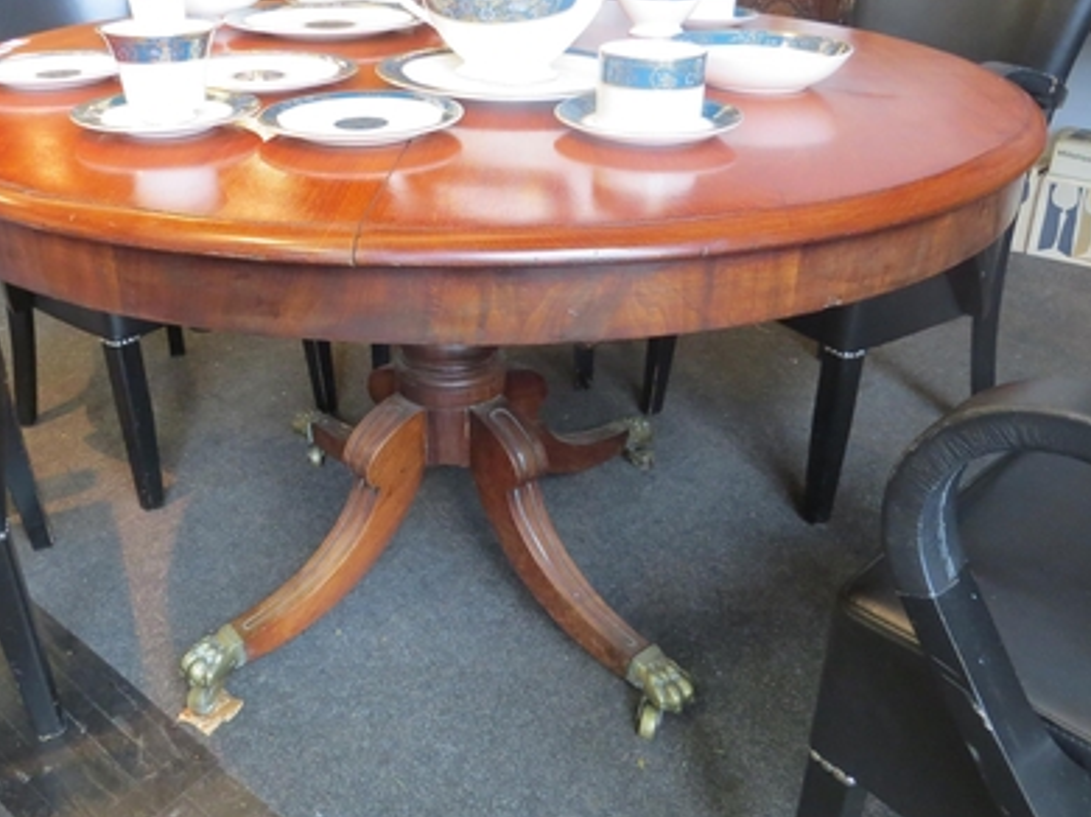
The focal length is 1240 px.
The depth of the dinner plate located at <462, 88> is 114.2 centimeters.
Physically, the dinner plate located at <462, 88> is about 21.8 centimeters in length.
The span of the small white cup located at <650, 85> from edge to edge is 8.4 centimeters.
